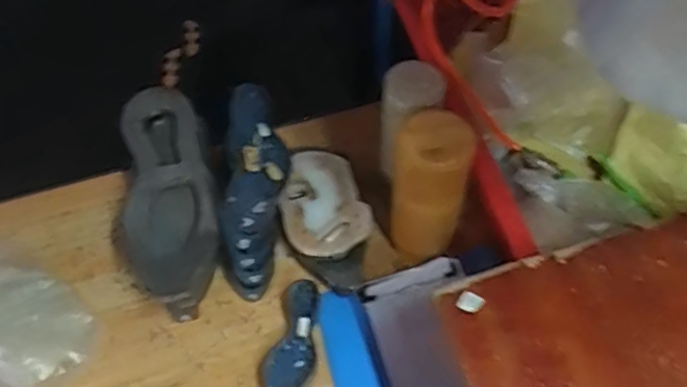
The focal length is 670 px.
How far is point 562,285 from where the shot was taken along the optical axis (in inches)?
21.67

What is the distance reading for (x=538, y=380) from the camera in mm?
510

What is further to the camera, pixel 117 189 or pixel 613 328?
pixel 117 189

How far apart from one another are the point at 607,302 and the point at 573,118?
0.33 m

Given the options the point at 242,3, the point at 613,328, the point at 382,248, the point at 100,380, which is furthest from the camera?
the point at 242,3

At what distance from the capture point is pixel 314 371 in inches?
28.49

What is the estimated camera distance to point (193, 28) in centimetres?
163.9

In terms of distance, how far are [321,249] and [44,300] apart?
318mm

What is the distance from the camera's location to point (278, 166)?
654mm

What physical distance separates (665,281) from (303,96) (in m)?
1.42

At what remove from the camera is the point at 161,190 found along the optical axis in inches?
30.74

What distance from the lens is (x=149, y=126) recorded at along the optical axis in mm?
850

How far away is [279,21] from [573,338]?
53.46 inches

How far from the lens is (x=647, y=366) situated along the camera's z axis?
0.52 m

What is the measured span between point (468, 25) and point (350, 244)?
364 millimetres

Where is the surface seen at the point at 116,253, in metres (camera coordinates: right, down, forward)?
(-0.287, 0.075, 0.841)

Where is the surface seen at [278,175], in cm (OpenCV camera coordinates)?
(-6.3, -1.8, 65.1)

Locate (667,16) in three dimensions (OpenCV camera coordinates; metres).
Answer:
(0.155, -0.085, 0.318)

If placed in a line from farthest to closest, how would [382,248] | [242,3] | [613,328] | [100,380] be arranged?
[242,3]
[382,248]
[100,380]
[613,328]

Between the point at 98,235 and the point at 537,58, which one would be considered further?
the point at 98,235

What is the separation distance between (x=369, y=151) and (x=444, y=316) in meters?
0.40

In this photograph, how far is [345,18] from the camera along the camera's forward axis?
1.73 m

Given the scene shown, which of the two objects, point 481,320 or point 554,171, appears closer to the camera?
point 481,320
